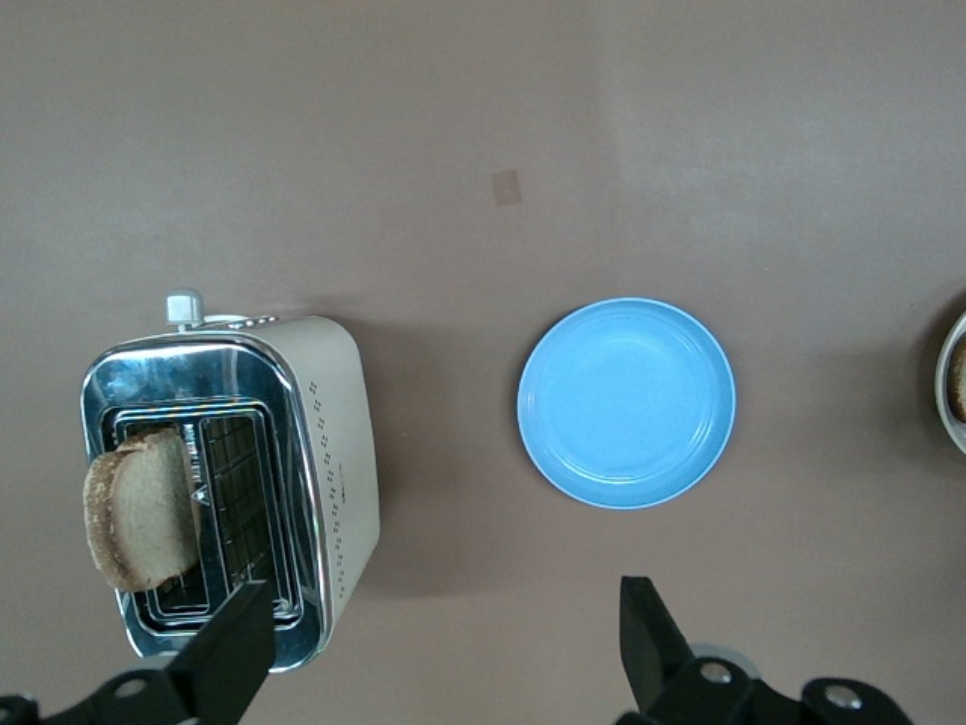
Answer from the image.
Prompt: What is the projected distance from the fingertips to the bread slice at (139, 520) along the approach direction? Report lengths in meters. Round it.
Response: 0.20

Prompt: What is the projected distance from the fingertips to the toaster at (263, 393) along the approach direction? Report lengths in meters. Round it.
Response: 0.22

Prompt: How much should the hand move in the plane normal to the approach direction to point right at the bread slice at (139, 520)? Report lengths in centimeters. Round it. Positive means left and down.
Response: (21, 5)

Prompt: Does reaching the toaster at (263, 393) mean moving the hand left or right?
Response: left

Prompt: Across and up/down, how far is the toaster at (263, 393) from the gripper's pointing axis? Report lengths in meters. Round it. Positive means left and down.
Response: (0.14, -0.03)

